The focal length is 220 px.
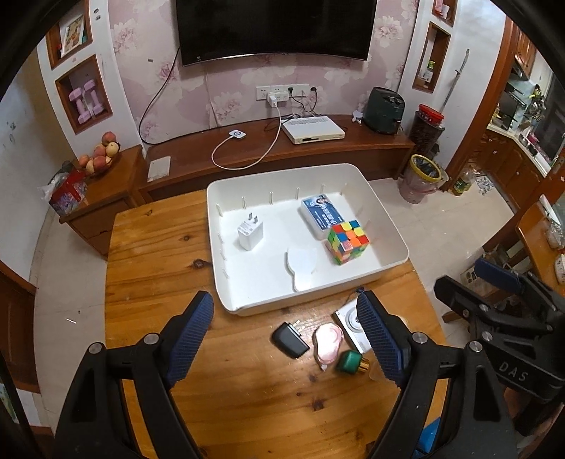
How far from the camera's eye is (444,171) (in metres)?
1.35

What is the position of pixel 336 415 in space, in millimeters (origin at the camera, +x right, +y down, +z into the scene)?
(83, 280, 246)

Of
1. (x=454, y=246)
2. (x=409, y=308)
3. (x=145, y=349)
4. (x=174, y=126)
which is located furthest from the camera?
(x=454, y=246)

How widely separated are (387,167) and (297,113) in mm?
740

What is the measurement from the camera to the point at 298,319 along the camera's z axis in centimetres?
33.6

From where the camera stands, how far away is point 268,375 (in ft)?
0.93

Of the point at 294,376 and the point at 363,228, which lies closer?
the point at 294,376

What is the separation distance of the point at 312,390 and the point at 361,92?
5.299 ft

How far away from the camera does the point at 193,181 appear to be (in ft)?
3.21

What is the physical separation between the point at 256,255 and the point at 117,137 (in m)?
1.10

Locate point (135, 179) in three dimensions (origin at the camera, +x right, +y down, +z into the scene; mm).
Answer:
(-696, -268, 824)

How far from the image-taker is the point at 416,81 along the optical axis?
1.04 meters

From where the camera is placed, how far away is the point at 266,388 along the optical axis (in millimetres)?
271

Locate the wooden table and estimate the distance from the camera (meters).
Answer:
(155,254), 0.383 meters

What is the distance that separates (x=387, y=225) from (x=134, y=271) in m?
0.50

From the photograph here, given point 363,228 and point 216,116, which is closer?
point 363,228

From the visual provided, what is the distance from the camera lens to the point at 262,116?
3.911ft

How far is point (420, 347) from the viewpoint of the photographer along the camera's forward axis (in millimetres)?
63
